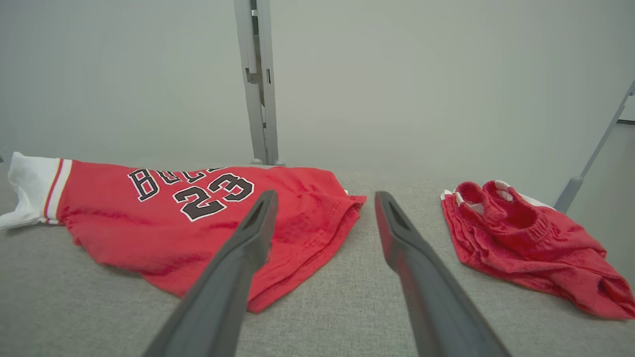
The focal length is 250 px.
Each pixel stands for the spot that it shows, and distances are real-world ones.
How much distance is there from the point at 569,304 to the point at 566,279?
3.0 centimetres

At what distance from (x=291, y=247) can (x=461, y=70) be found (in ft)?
2.08

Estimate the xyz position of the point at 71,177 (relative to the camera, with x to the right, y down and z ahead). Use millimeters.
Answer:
(-319, -2, 304)

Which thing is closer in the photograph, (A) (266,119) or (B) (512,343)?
(B) (512,343)

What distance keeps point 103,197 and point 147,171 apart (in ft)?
0.20

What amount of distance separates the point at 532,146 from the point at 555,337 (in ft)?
2.27

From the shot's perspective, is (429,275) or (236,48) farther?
(236,48)

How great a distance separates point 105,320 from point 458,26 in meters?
0.79

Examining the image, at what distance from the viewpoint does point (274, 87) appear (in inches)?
26.03

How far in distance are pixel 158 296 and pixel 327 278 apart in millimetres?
153

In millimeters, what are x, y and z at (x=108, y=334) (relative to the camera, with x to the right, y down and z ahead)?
(-166, 123, 186)

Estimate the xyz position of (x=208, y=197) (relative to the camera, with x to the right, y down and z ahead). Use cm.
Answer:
(-14.8, 2.5, 33.1)

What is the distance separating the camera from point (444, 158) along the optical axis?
730 mm

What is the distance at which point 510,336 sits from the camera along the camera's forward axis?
0.644 ft

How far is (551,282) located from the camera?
0.23 m

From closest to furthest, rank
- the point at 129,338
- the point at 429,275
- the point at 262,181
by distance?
the point at 429,275
the point at 129,338
the point at 262,181

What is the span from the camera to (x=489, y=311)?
214 millimetres

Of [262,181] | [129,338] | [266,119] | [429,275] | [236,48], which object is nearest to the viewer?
[429,275]

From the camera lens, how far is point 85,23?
0.60 meters

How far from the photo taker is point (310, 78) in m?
0.64

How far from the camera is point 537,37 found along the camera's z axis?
1.852 ft

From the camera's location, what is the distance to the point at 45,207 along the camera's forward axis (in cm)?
27.8

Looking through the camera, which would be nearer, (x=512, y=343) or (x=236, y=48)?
(x=512, y=343)
